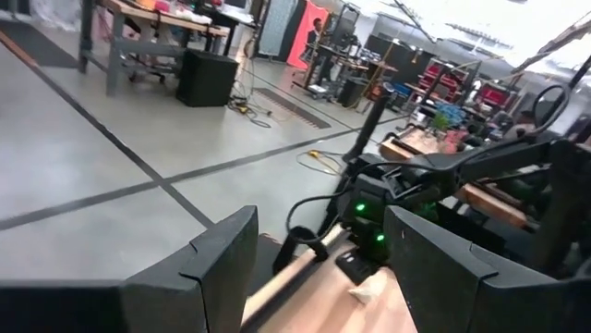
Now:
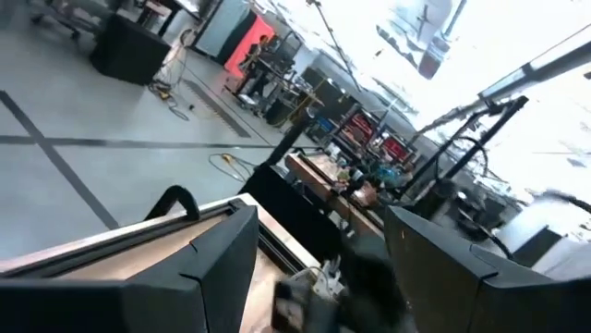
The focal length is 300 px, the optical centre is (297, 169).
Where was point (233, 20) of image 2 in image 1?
[285, 14]
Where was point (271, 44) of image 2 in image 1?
[329, 26]
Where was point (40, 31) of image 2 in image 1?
[136, 86]
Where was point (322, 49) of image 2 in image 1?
[381, 11]
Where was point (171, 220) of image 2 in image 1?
[306, 265]
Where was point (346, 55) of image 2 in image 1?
[409, 8]
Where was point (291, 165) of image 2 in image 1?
[387, 154]
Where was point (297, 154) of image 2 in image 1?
[391, 141]
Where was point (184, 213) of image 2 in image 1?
[313, 254]
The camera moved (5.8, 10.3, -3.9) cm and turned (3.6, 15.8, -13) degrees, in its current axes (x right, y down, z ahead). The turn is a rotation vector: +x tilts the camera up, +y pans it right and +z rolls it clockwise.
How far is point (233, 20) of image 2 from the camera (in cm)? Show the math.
In image 1: (285, 14)
Lens distortion: small
Corrected for the turn = (285, 14) rotated by (-3.6, -15.8, 13) degrees = (236, 24)
Parallax in y = 24 − 20 = 4 px, too small to triangulate
Depth ≈ 540.8 cm
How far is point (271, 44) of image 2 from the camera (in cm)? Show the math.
In image 1: (329, 26)
Lens distortion: small
Corrected for the turn = (329, 26) rotated by (-3.6, -15.8, 13) degrees = (275, 50)
Parallax in y = 50 − 44 = 6 px, too small to triangulate
Depth ≈ 531.9 cm
